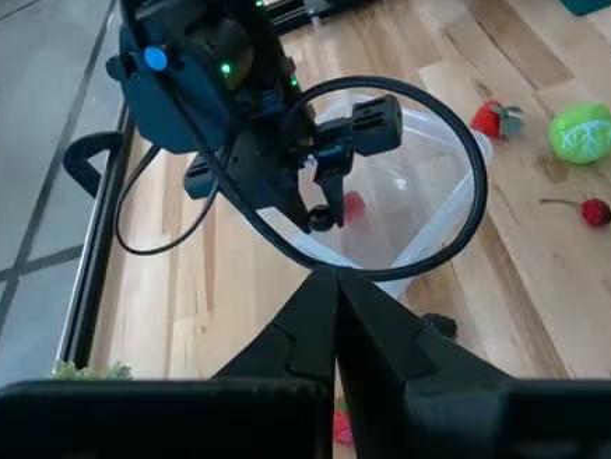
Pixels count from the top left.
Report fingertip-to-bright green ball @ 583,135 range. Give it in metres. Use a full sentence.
The bright green ball @ 583,135 sits 0.338 meters from the gripper's fingertips.

